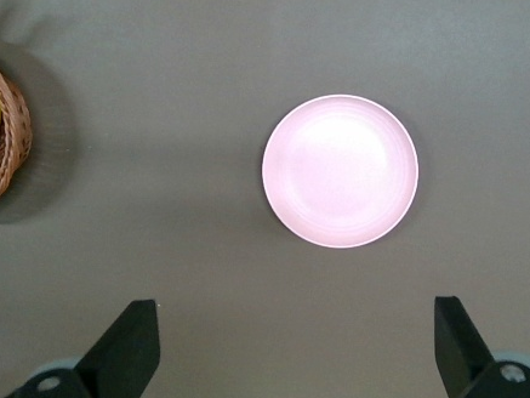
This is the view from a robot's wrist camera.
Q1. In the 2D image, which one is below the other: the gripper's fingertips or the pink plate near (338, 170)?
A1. The gripper's fingertips.

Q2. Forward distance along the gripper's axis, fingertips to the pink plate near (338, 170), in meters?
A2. 0.442 m.

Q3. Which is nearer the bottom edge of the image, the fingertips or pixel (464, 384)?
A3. Pixel (464, 384).

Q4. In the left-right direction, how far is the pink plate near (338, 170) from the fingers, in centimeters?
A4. 2.9 cm to the right.

